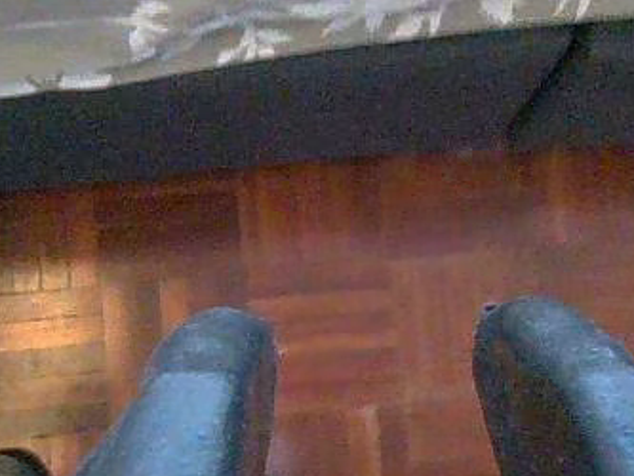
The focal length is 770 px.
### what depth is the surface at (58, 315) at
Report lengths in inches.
27.5

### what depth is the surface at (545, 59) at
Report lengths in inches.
20.4

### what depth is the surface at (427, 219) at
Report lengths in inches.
28.7

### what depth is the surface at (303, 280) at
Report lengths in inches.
28.1

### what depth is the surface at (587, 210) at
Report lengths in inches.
29.1

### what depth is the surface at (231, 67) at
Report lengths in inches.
19.5

